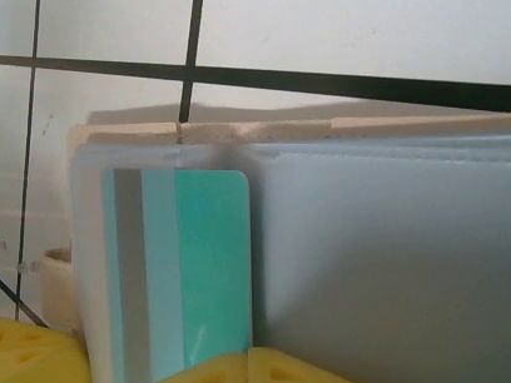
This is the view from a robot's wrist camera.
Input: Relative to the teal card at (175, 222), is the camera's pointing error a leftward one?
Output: no
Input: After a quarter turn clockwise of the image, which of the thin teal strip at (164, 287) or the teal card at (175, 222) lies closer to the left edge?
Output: the thin teal strip
